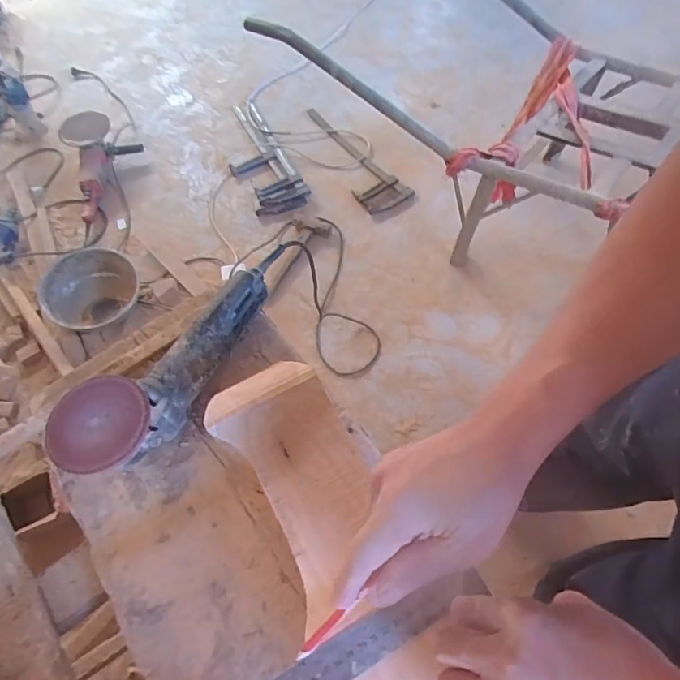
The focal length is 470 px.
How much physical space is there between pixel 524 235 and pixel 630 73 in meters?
0.490

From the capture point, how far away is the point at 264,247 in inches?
59.18

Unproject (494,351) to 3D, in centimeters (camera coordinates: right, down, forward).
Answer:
(44.6, 3.4, 137.1)

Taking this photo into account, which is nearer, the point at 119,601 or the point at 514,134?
the point at 119,601

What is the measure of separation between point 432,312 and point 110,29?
184.8 cm

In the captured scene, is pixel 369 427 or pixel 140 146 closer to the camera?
pixel 369 427

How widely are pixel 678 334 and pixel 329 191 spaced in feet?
4.780

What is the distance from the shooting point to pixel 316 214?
156.1cm

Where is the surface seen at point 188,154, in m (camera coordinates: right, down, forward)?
(-0.547, -0.670, 1.715)

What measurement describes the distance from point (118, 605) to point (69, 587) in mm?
87

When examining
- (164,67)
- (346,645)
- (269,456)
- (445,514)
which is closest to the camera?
(445,514)

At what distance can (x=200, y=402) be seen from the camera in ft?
1.839

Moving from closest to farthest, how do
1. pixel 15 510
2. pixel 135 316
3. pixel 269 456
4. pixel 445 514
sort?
pixel 445 514 → pixel 269 456 → pixel 15 510 → pixel 135 316

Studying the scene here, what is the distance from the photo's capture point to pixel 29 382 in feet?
4.334

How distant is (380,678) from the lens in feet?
1.094

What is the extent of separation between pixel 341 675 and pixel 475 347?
3.739ft

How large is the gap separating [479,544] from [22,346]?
1470 mm

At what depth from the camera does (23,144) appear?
68.32 inches

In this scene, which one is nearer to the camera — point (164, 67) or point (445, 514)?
point (445, 514)

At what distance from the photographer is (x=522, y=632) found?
0.272 metres

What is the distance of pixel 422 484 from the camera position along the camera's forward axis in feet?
0.923

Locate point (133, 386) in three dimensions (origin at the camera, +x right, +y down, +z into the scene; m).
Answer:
(-0.202, 0.046, 0.464)

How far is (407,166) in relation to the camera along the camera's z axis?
164.0 centimetres
